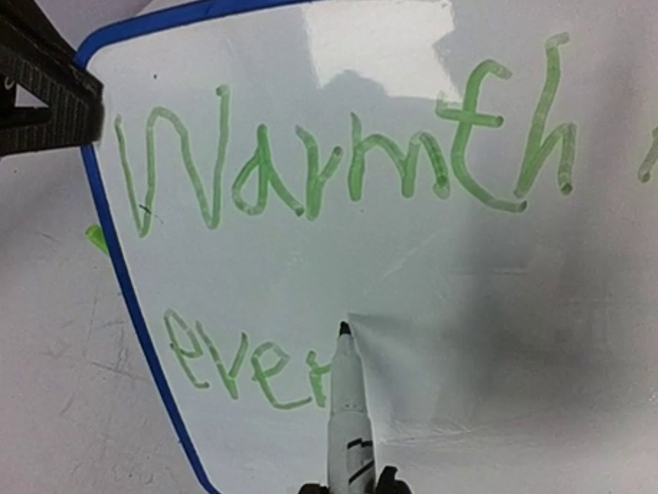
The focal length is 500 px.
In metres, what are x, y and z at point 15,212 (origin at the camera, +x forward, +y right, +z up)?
(0.449, -0.328, 0.037)

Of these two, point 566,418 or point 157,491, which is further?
point 157,491

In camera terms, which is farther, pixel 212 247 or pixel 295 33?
pixel 212 247

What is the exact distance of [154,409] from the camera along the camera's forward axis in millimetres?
282

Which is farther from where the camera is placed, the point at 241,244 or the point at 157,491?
the point at 157,491

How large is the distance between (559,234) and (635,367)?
0.167 feet

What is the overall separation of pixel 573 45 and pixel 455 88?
29 millimetres

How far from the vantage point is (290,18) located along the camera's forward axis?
0.112 metres

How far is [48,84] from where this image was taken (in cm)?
12.8

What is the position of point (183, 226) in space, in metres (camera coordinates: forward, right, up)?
(0.149, -0.045, 0.006)

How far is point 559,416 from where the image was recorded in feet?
0.453

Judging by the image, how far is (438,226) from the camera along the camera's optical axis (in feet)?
0.408

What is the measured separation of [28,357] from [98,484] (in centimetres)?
13.2

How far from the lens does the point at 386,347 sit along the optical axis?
0.146m

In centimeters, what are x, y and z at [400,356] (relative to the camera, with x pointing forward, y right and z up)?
(14.6, 2.2, -3.3)

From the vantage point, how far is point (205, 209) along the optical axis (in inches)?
5.67

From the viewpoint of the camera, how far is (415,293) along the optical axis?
135 millimetres

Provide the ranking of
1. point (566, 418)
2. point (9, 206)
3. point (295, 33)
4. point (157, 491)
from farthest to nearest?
1. point (9, 206)
2. point (157, 491)
3. point (566, 418)
4. point (295, 33)

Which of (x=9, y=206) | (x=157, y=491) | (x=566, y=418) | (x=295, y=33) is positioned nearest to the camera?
(x=295, y=33)

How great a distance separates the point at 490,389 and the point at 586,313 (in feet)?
0.127

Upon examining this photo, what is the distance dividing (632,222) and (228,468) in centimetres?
18.3

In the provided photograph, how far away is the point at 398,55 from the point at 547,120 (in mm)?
38

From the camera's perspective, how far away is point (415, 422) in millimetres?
156
